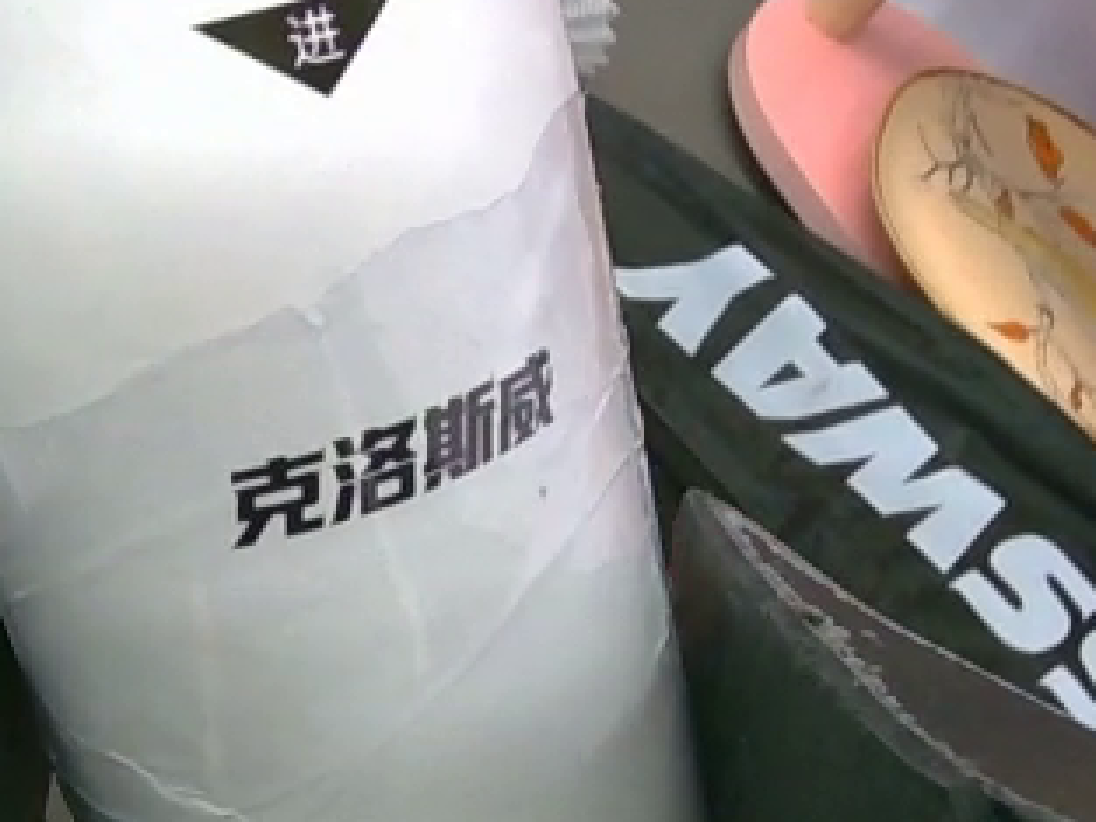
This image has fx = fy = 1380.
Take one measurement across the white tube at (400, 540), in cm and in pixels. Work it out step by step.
Physical span ≈ 5.3 cm
Endpoints: (3, 616), (650, 493)
Span in the image = √((650 - 3)² + (616 - 493)²) = 659 px
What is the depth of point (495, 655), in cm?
10.0
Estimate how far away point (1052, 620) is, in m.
0.45
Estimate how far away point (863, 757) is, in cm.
9.0
